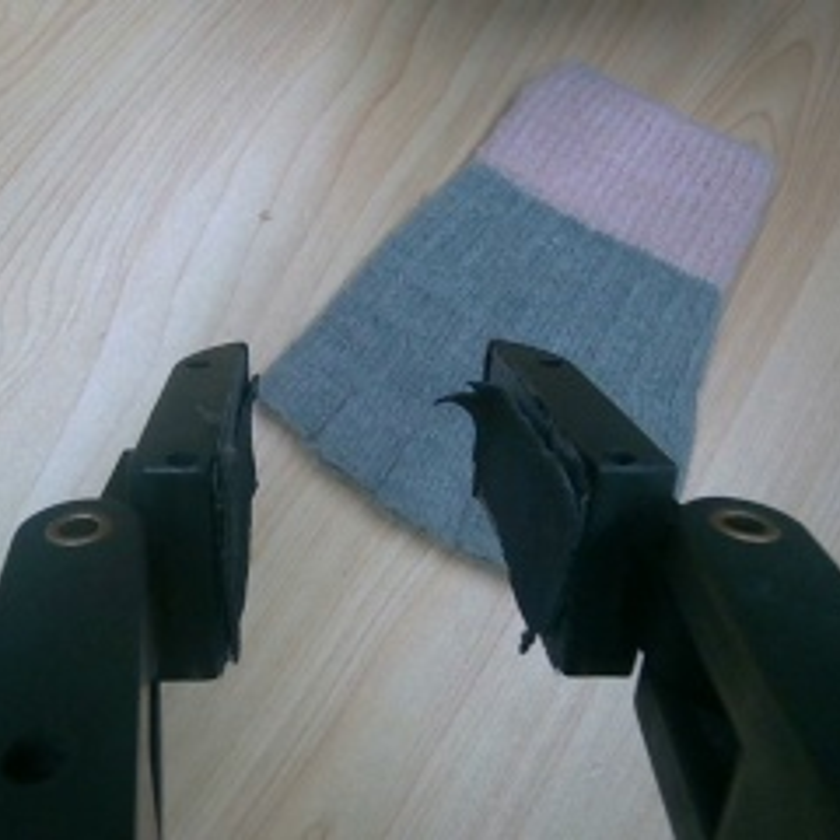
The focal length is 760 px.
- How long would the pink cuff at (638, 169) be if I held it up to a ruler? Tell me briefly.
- 8.8 cm or so.
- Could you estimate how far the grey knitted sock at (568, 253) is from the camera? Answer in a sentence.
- Its depth is about 23.2 cm.
